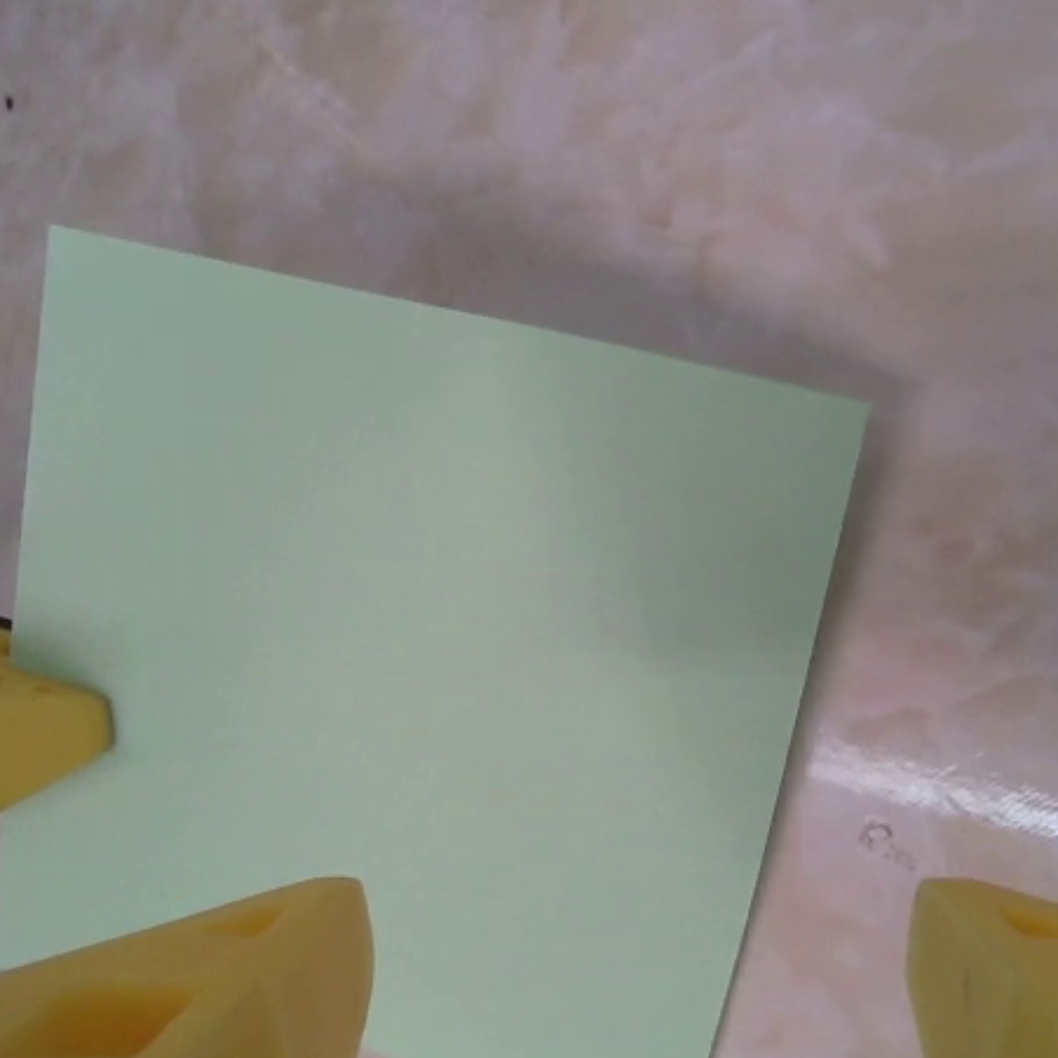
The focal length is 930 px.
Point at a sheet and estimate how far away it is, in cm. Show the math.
Position in the image: (428, 707)
Endpoints: (14, 611), (779, 783)
Apparent size = √((779 - 14)² + (783 - 611)²) = 784 px
True size ≈ 18.5 cm
Distance = focal length × true size / apparent size = 930 × 18.5 / 784 = 21.9 cm
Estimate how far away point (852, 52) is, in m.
0.253
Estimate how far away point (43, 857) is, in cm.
22.9
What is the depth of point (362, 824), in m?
0.213
